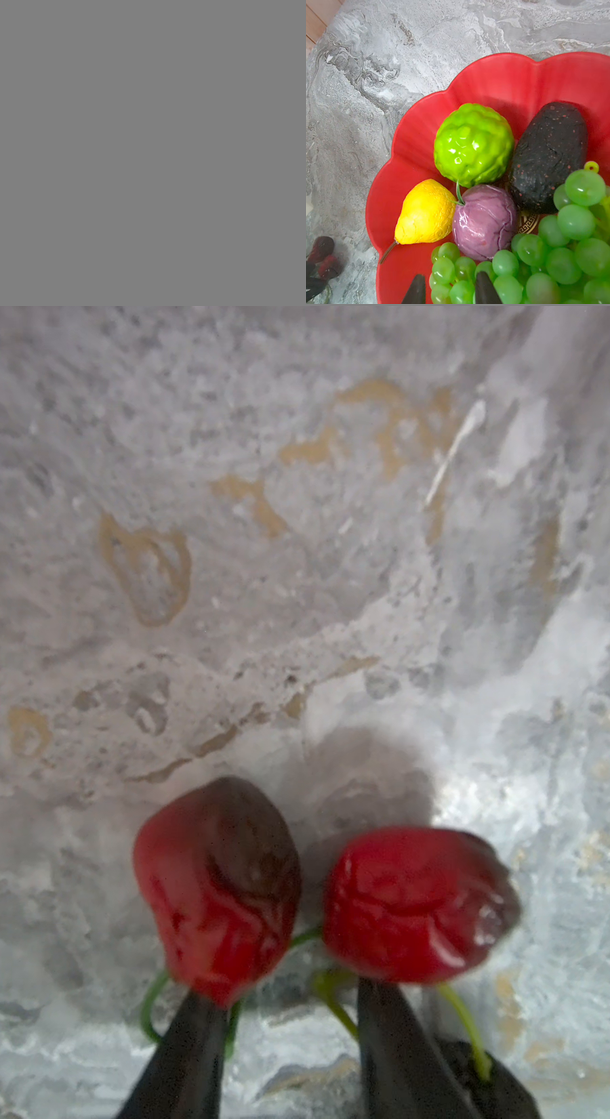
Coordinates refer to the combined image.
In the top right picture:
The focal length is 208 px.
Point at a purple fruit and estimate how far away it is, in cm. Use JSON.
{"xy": [483, 221], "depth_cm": 15.2}
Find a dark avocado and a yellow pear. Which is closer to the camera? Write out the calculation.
Dark avocado: at (549, 156), depth ~ 14.6 cm
Yellow pear: at (425, 213), depth ~ 17.6 cm
Depths: 14.6 < 17.6
Answer: dark avocado
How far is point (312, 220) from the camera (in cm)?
30.8
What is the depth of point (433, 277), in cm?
16.1
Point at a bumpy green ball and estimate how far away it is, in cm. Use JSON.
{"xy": [474, 148], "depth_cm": 15.7}
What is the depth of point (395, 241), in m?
0.195
